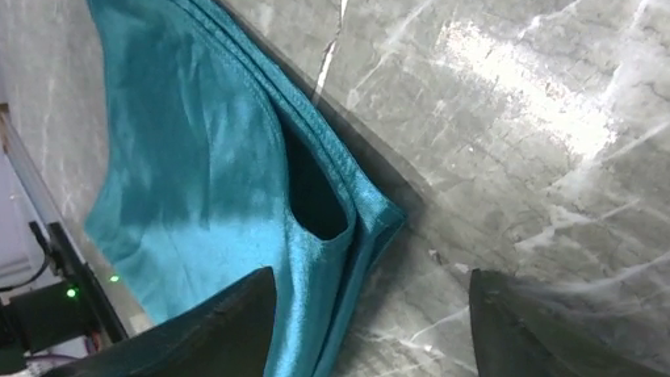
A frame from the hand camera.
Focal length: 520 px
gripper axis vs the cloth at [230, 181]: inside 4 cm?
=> No.
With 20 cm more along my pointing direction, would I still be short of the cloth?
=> No.
